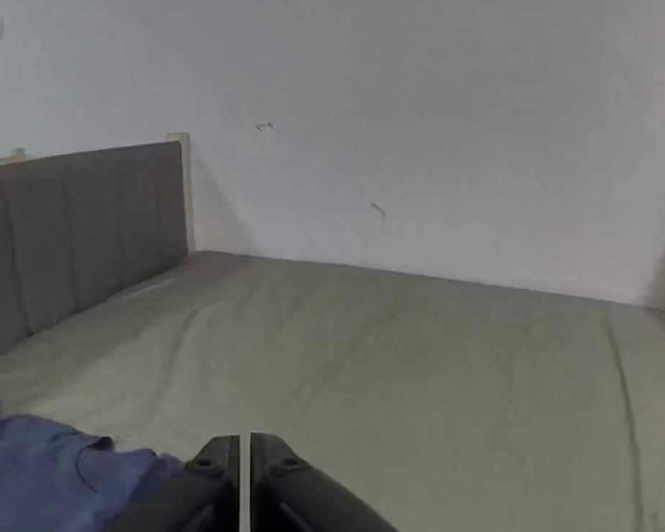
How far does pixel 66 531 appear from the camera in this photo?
0.298m

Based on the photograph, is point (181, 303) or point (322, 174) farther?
point (322, 174)

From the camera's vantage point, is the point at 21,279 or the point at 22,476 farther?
the point at 21,279

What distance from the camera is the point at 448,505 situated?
15.90 inches

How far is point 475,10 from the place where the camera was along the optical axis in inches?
34.92

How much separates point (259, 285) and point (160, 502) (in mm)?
939

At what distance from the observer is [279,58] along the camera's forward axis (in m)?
1.045

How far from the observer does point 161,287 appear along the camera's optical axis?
3.138 feet

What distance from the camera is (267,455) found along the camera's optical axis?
92 millimetres

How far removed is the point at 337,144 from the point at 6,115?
1.493 metres

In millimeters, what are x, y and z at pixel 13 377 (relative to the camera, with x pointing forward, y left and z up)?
(524, 524, -192)

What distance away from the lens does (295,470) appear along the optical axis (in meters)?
0.086

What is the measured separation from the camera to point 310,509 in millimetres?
72

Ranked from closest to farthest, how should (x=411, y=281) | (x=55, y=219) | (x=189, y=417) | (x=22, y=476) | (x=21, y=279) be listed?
(x=22, y=476), (x=189, y=417), (x=21, y=279), (x=55, y=219), (x=411, y=281)

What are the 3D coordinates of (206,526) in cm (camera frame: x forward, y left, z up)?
(6.9, 2.3, -5.3)

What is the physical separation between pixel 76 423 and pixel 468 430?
543 mm

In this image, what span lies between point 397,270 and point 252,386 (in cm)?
65.4

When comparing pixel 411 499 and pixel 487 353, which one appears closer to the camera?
pixel 411 499

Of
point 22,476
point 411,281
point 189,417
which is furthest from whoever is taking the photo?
point 411,281

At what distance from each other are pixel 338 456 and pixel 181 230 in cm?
90.9

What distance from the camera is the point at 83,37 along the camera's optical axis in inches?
44.81

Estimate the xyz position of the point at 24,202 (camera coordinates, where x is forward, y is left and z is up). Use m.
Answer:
(0.618, 0.575, 0.126)

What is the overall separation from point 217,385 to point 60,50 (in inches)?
56.41
